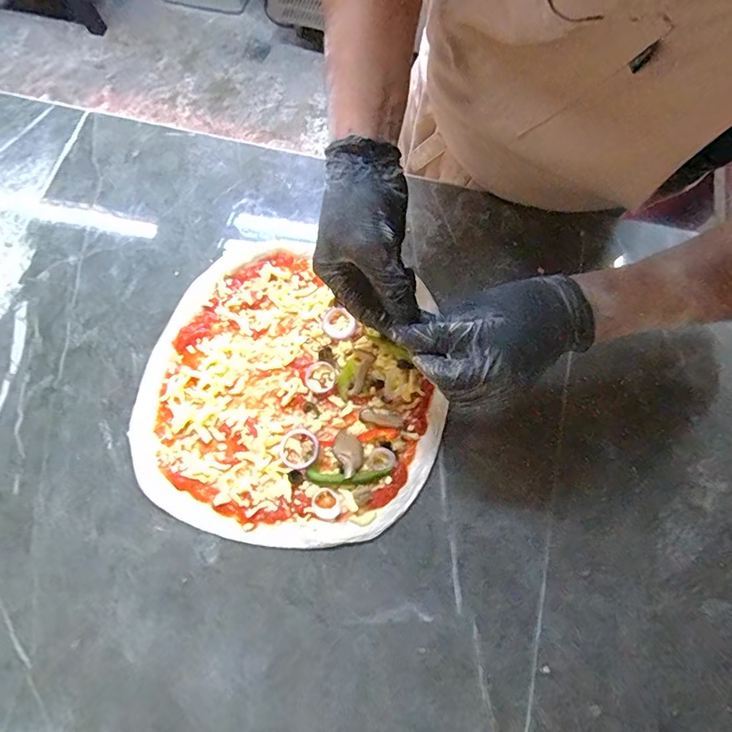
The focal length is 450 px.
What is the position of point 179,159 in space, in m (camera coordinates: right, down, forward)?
(-0.214, -0.240, 0.517)

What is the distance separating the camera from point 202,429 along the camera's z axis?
17.14 inches

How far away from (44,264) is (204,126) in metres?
1.424

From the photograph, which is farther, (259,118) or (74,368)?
(259,118)

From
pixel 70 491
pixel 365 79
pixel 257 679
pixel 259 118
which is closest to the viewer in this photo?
pixel 365 79

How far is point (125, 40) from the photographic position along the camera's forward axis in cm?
176.0

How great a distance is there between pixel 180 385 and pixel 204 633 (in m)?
0.216

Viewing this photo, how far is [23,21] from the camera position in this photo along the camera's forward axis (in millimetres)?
1672

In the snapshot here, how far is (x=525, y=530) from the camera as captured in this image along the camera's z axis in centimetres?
41.4

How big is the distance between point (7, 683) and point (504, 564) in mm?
425

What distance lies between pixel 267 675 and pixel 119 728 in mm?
121

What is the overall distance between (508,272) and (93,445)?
1.462 ft

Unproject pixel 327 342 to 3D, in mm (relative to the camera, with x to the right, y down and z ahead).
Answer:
(-37, -25, 447)

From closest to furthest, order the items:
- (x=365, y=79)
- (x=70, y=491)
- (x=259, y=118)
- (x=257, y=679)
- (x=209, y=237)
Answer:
(x=365, y=79)
(x=257, y=679)
(x=70, y=491)
(x=209, y=237)
(x=259, y=118)

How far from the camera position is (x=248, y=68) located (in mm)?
1709

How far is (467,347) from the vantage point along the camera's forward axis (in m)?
0.312

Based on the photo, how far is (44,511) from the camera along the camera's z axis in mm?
430

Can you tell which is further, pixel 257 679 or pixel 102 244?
pixel 102 244

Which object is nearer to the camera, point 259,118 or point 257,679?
point 257,679

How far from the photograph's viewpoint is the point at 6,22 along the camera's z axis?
1675mm

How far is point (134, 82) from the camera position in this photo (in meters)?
1.714

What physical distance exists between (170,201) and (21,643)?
0.432 m

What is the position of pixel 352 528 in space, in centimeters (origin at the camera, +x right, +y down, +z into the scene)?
(-1.1, 14.3, 40.6)
